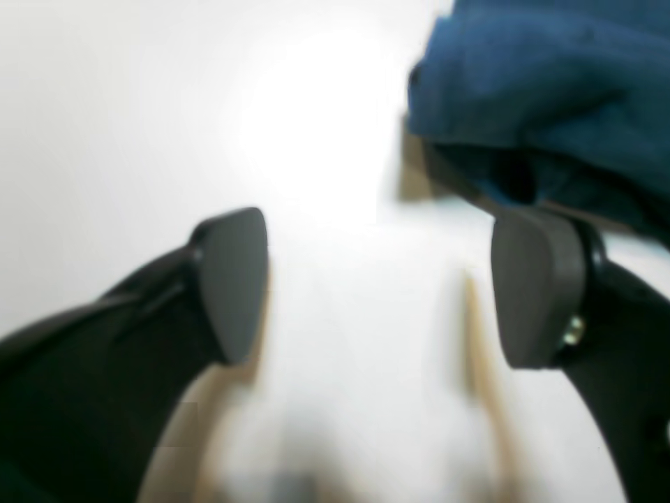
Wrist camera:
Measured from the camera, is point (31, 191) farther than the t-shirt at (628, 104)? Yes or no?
yes
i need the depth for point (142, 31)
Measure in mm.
It's 150mm away.
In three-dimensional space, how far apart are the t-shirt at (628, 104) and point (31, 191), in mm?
Roughly 203mm in a straight line.
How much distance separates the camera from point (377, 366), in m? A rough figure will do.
It's roughly 0.14m from the lens.
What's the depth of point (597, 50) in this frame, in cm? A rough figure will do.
The depth is 10cm.
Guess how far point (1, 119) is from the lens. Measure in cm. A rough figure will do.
15cm or so.
